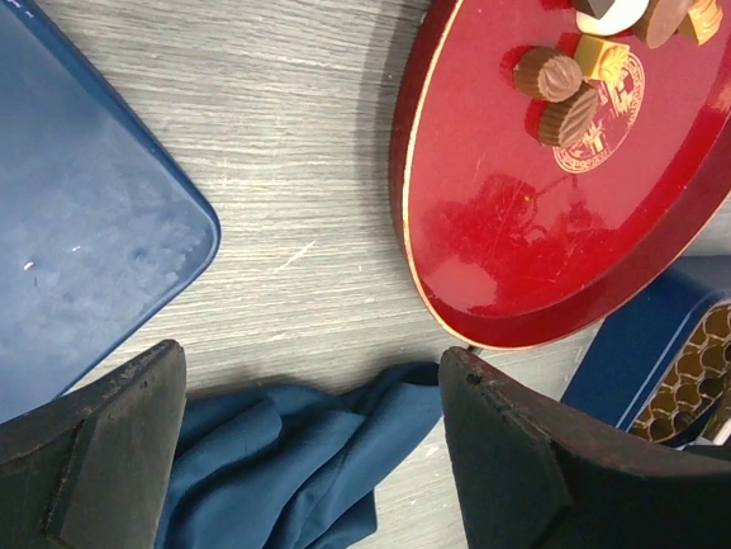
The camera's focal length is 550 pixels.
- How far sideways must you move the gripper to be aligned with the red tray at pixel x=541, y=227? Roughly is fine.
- Right by 14 cm.
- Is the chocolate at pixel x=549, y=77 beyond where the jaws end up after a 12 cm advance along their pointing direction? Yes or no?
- Yes.
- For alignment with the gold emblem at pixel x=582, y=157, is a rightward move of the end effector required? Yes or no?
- Yes.
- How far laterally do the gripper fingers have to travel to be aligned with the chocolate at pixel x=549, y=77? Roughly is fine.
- Right by 11 cm.
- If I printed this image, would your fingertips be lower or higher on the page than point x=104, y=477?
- Higher.
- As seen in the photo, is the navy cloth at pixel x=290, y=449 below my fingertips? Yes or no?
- Yes.
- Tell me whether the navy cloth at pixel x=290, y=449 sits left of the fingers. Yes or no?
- Yes.
